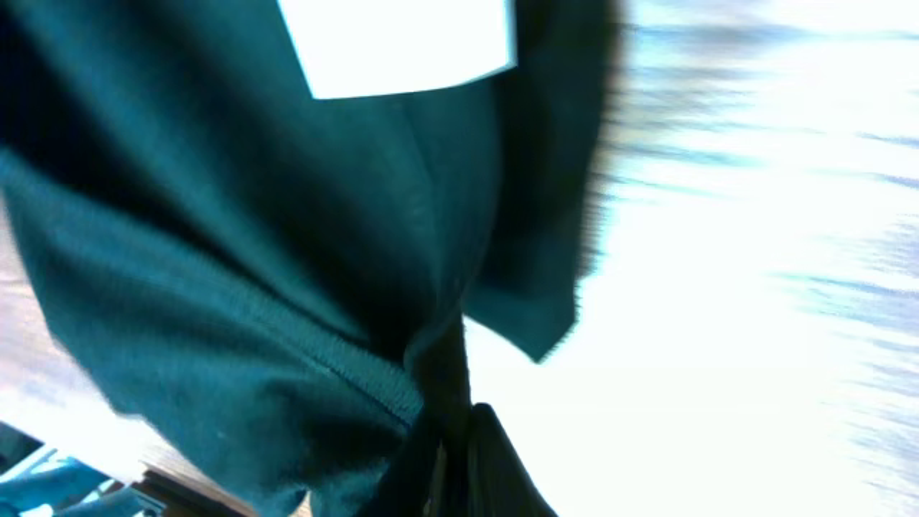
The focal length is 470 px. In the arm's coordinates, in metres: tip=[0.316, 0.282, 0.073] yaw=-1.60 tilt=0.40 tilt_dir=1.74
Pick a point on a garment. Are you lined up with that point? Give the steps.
Garment: pixel (269, 231)
Going straight down, the gripper lands at: (543, 261)
Offset right in the image ≈ -0.099 m
Offset up in the image ≈ 0.000 m
Image right, in the arm's axes = (cos(yaw), sin(yaw)) = (cos(-1.60), sin(-1.60)) = (-0.029, -1.000)
Image up, in the arm's axes = (-sin(yaw), cos(yaw)) = (1.000, -0.029)
Move = offset right · image right + offset up · image up = -0.099 · (-0.029, -1.000) + 0.000 · (1.000, -0.029) = (0.003, 0.099) m
Goal = tip + move = (0.316, 0.282) + (0.003, 0.099) = (0.319, 0.381) m
Length of the move = √(0.003² + 0.099²) = 0.099 m
Lined up (within 0.02 m)? 0.099 ≥ 0.02, so no
